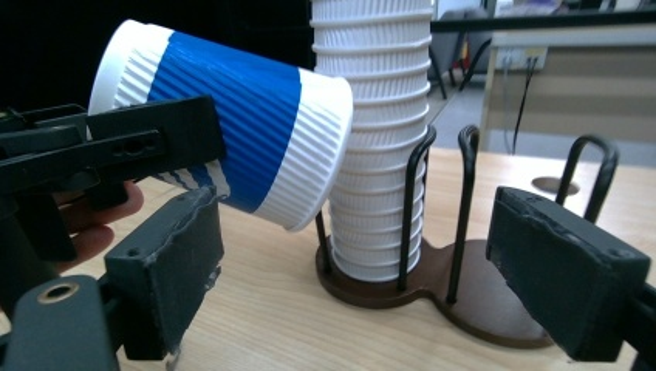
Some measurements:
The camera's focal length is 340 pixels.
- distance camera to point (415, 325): 249 millimeters
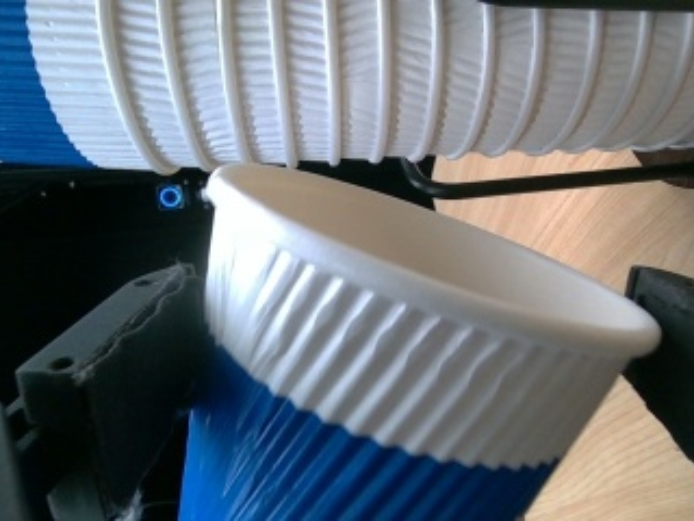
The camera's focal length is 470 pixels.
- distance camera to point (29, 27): 135 millimeters
